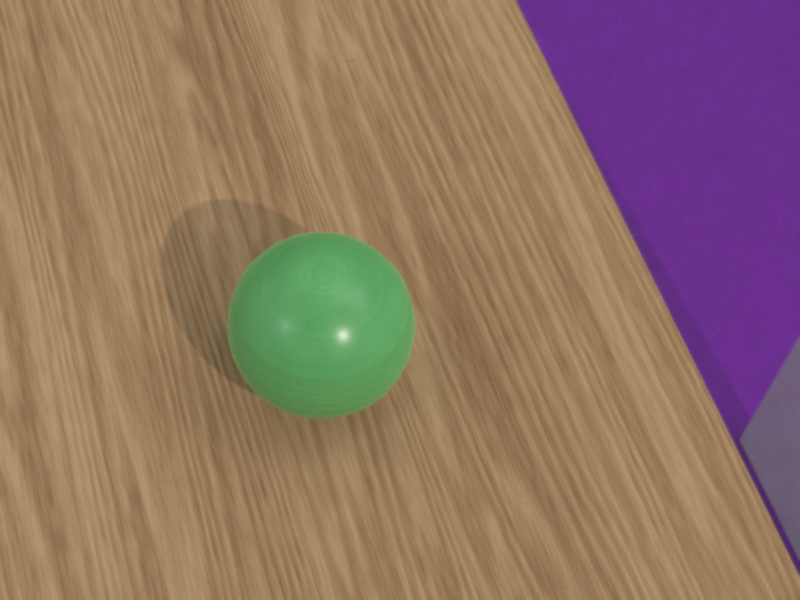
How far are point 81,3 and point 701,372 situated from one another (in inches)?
34.55

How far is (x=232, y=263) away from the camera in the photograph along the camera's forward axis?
1.572 ft

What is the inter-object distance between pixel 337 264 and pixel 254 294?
2.6 cm

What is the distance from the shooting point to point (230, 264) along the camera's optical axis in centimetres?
47.9

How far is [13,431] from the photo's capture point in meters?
0.441

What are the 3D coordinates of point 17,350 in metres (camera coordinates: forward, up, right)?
(0.456, -0.016, -0.122)

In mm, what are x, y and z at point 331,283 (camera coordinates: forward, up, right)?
(410, 5, -20)

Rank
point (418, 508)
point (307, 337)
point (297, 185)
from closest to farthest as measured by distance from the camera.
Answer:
1. point (307, 337)
2. point (418, 508)
3. point (297, 185)

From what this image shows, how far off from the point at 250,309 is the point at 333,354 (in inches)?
1.12

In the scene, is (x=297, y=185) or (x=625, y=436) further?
(x=297, y=185)

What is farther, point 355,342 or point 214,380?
point 214,380

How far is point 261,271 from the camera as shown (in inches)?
16.48

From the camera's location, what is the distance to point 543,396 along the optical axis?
46.0cm

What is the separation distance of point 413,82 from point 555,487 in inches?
6.59

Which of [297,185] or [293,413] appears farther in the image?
[297,185]

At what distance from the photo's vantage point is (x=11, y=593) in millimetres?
413

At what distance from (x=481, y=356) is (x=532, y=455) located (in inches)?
1.51

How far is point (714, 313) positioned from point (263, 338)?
984mm

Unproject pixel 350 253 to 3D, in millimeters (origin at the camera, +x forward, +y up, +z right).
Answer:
(419, 14, -14)

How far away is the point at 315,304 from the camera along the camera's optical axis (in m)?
0.407

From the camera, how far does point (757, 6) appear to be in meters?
1.557

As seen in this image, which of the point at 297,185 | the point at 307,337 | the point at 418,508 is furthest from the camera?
the point at 297,185

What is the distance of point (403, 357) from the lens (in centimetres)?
42.5
